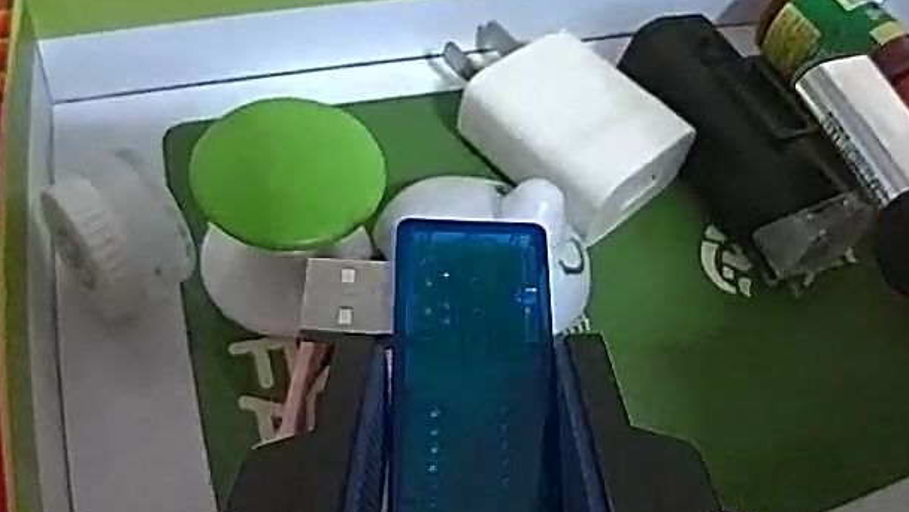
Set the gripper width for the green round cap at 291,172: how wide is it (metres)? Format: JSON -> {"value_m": 0.033}
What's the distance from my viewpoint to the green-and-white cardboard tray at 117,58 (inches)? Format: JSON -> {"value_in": 7.5}
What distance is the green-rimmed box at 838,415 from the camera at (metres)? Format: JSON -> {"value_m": 0.168}
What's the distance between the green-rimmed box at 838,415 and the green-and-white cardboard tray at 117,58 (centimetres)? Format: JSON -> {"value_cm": 16.8}
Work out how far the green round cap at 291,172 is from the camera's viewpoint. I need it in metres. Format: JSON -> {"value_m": 0.153}
